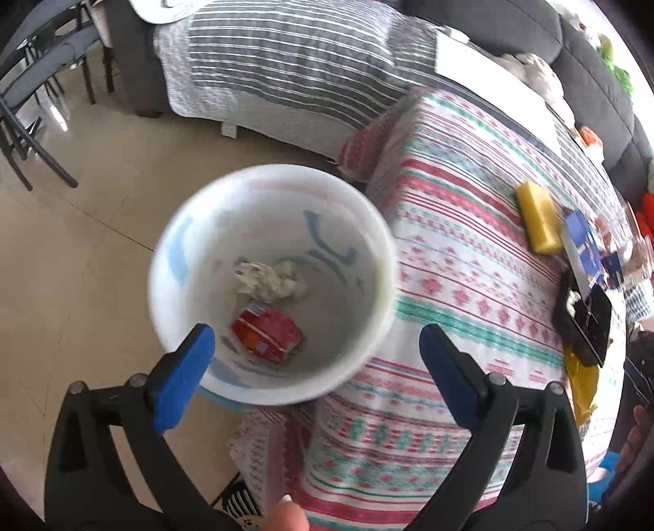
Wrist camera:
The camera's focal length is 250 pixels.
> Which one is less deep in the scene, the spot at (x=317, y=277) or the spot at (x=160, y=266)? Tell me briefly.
Going with the spot at (x=160, y=266).
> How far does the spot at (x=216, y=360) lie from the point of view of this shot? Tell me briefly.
About 18.3 cm from the camera.
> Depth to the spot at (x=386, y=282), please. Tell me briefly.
Estimated at 16.3 cm.
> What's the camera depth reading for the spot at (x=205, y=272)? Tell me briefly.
About 23.7 cm.
